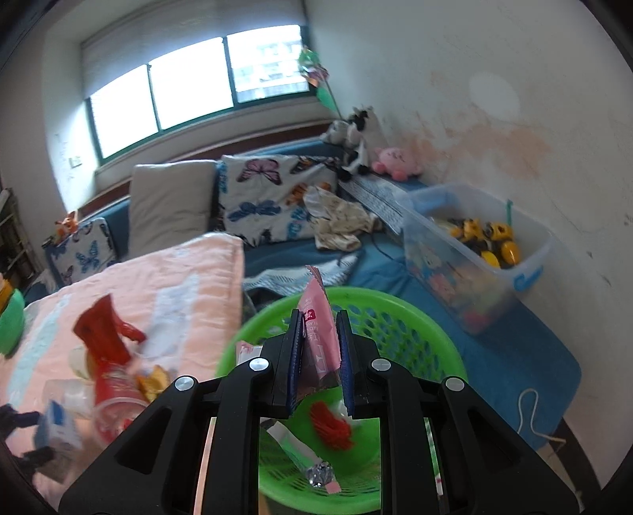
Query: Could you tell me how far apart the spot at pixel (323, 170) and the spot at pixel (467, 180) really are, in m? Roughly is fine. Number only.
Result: 0.68
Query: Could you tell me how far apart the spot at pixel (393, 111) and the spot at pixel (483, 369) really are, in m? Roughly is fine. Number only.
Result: 1.10
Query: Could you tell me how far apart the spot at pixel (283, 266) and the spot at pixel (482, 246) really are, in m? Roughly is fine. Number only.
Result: 0.69
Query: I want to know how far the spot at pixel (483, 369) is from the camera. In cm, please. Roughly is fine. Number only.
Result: 44
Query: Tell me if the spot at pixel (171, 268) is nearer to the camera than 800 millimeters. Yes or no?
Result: yes
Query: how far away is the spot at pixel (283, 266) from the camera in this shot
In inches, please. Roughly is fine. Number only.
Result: 36
